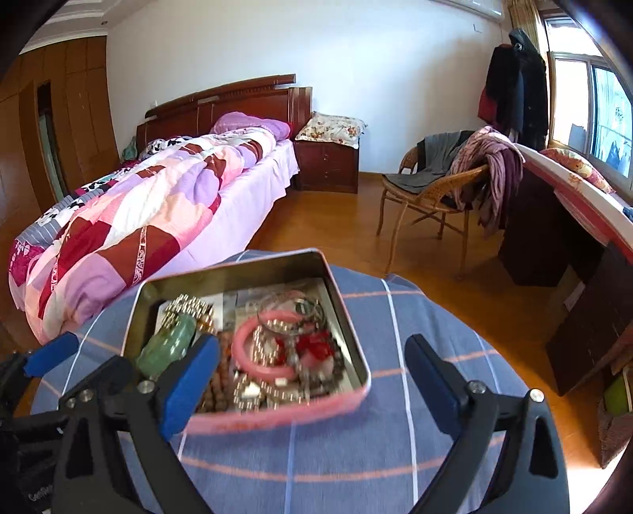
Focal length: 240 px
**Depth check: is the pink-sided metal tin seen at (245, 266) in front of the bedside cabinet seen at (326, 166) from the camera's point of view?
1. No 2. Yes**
2. Yes

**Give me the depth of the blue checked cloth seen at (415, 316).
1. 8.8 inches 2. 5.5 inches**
1. 8.8 inches

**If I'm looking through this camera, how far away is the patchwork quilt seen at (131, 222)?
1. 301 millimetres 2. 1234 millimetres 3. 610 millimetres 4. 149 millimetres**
3. 610 millimetres

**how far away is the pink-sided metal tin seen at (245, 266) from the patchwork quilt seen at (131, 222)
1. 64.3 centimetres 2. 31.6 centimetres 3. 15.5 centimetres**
1. 64.3 centimetres

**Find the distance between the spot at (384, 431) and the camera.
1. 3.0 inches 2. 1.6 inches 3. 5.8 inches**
3. 5.8 inches

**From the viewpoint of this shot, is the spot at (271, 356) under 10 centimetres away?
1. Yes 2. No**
2. No

